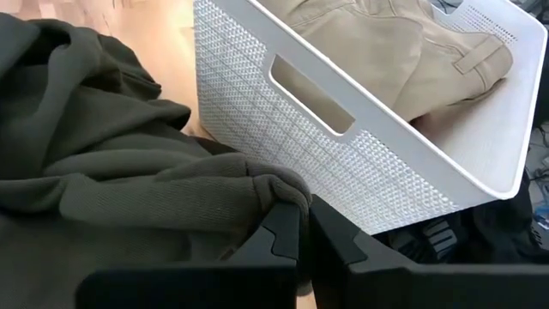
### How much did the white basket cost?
The photo can't tell me that.

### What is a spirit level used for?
It is used to check whether a surface is perfectly horizontal or vertical.

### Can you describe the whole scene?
A black gripper is pinching a dark, greenish-grey piece of fabric that fills much of the left side. Beside it, a white plastic basket with a textured side and a handle opening has beige clothing inside. A light brown floor shows at the top left, and more dark items lie at the right.

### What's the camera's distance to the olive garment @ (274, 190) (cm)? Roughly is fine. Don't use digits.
ten centimetres

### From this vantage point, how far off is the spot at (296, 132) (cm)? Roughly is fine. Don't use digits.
twenty-five centimetres

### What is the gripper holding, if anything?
A dark olive-grey piece of fabric.

